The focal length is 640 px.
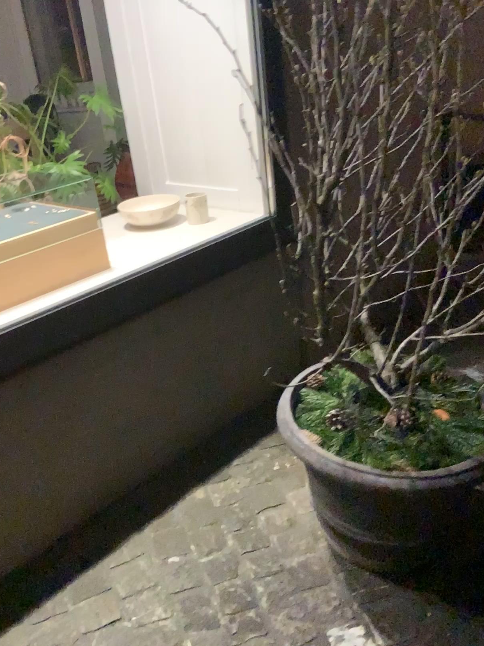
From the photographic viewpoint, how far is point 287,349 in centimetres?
244

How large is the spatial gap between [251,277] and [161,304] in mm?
411

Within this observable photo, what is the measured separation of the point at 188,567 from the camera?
1.71 metres

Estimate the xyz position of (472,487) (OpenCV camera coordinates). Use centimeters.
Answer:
(53, 38, 149)

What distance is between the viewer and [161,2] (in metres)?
2.33

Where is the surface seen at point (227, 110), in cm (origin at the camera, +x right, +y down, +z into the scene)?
(-5, -77, 232)

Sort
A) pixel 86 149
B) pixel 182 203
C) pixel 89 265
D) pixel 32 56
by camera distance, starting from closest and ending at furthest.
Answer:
pixel 89 265
pixel 32 56
pixel 182 203
pixel 86 149

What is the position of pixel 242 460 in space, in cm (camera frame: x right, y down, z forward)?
(0, 45, 210)

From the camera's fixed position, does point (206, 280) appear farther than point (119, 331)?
Yes

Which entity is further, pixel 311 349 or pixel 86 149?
pixel 86 149

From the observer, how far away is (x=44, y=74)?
2.17m

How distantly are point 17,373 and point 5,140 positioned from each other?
120 centimetres

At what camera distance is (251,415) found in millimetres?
2342

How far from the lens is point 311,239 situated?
1.65 m

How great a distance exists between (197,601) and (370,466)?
1.89 ft

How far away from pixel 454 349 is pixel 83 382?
1064 mm

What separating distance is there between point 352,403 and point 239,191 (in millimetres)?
1101

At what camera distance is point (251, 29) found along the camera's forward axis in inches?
80.8

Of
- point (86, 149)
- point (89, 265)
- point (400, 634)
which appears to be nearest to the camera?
point (400, 634)

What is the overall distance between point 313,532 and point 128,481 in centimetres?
58

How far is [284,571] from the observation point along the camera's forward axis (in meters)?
1.69

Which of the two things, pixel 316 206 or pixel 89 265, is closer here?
pixel 316 206

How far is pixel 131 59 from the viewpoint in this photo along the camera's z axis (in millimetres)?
2540
